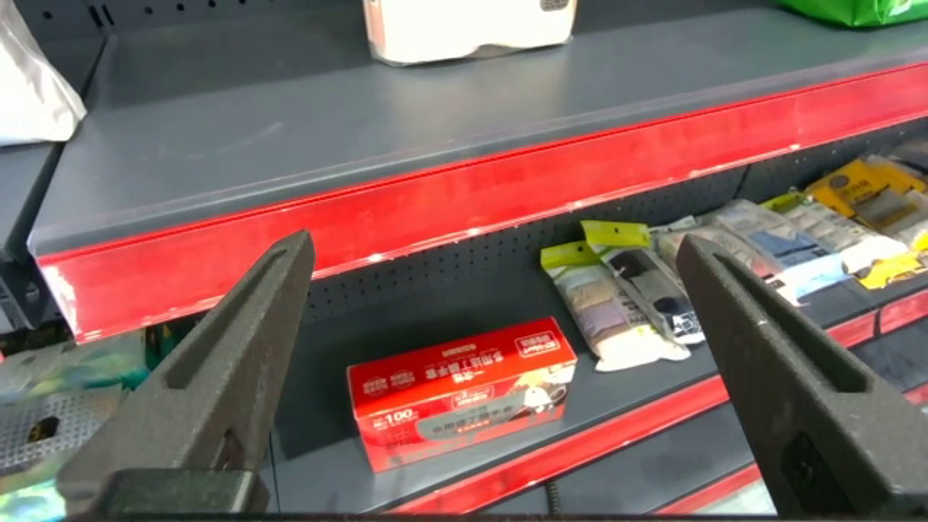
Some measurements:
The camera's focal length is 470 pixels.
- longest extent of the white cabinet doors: No white cabinet doors in this image
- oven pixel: Not found
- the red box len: 24.3 cm
